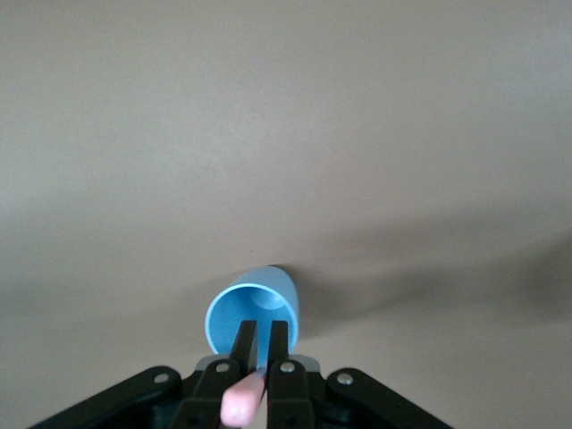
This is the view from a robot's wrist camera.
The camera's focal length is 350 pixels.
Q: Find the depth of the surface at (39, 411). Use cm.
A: ~44.2 cm
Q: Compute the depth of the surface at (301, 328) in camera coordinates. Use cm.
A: ~39.4 cm
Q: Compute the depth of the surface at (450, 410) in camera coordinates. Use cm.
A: ~38.8 cm
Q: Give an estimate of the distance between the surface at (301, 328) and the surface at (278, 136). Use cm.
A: ~21.6 cm
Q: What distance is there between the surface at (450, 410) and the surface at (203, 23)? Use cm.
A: ~50.6 cm
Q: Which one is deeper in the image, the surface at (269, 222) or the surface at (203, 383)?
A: the surface at (269, 222)
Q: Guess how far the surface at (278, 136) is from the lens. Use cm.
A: ~37.1 cm
